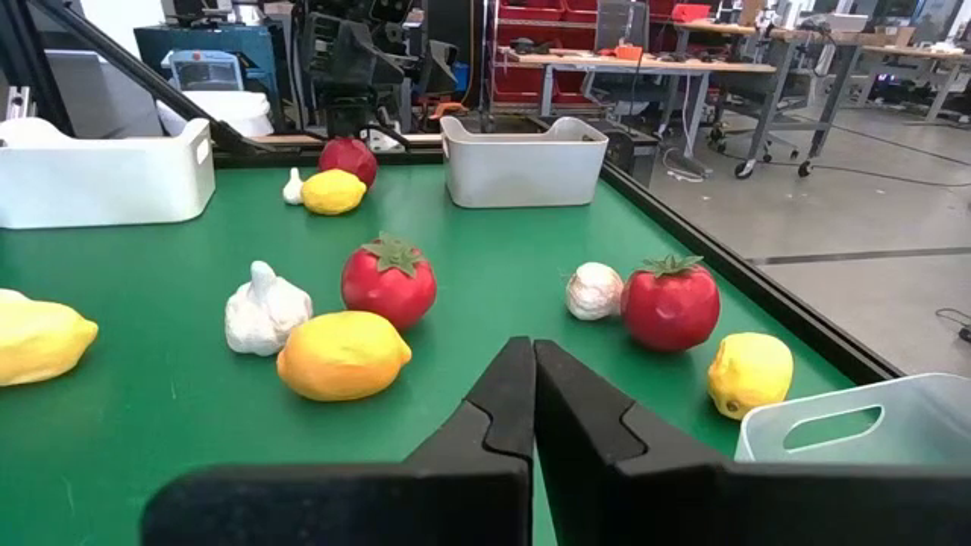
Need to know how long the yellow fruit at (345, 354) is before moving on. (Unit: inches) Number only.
3.1
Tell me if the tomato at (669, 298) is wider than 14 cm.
no
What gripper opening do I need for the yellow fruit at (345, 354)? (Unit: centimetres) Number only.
5.2
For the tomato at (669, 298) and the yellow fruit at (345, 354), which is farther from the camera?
tomato
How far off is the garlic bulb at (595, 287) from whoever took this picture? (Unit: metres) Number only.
0.379
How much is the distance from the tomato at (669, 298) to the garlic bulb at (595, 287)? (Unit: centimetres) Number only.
6.2
